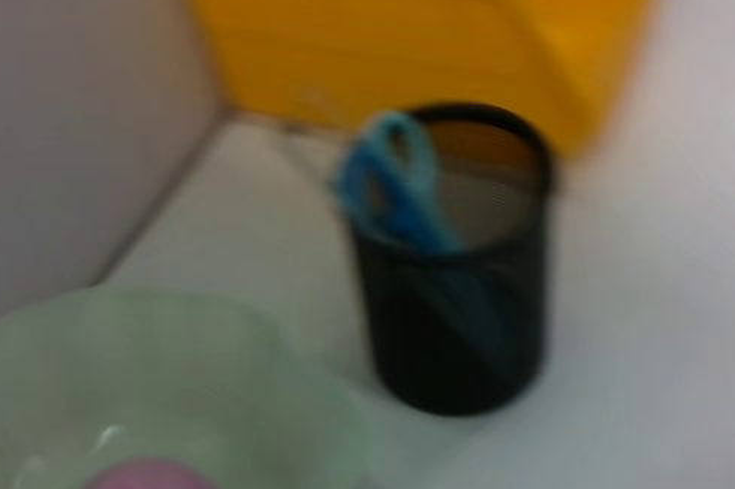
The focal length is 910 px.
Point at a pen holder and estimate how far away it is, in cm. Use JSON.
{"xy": [458, 319], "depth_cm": 34.8}
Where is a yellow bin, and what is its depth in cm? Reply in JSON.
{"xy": [312, 57], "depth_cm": 48.4}
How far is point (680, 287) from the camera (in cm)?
41.8
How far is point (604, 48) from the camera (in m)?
0.431
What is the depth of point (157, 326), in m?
0.405
